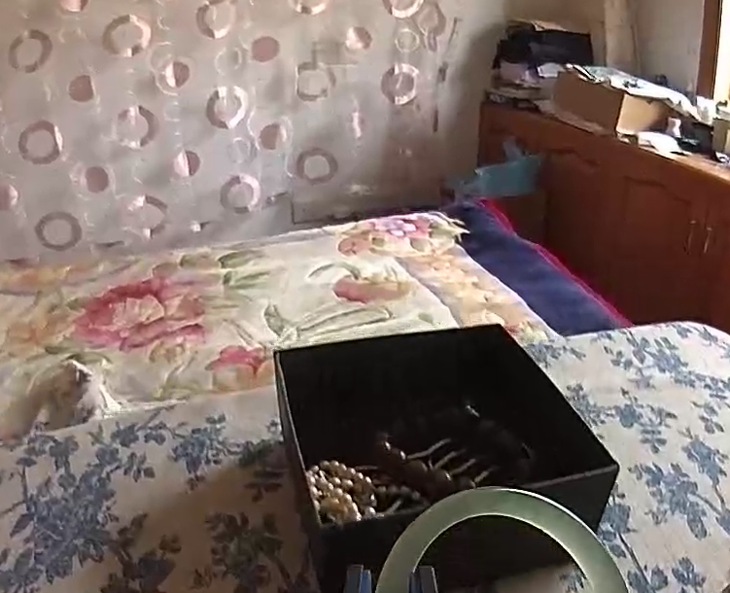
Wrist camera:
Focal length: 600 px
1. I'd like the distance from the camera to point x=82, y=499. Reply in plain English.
It's 0.283 m away.
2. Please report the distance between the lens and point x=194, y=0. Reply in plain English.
Close to 1.769 m.
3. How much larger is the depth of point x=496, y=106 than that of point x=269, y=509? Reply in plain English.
1.911 m.
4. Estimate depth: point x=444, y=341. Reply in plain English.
It's 0.323 m away.
